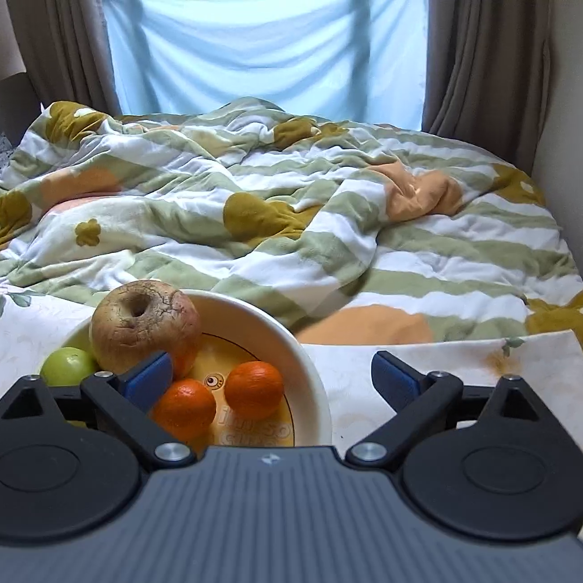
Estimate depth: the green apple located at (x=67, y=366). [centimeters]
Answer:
17.0 cm
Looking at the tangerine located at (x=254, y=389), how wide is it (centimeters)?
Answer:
3.5 cm
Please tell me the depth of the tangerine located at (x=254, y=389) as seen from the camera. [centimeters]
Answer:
17.8 cm
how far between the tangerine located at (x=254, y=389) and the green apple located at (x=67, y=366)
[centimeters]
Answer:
11.4 cm
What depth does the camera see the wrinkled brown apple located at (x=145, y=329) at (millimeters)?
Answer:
174 mm
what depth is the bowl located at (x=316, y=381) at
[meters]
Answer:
0.179 m
